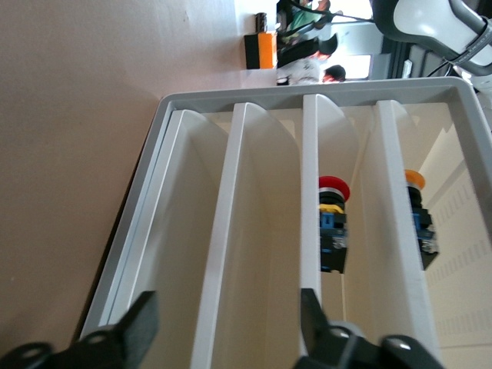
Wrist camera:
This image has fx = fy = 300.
From the fingertips, the distance to the drawers at (230, 231) comes to 6.8 centimetres.
